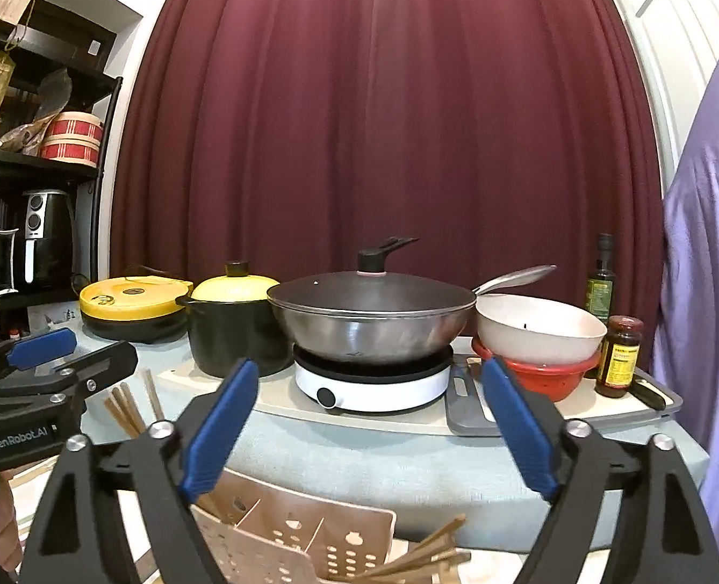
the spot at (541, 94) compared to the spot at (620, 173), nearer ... The spot at (620, 173).
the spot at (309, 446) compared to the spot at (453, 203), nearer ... The spot at (309, 446).
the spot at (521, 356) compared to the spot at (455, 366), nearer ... The spot at (521, 356).
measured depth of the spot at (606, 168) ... 0.60m.
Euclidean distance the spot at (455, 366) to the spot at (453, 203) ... 0.42m.
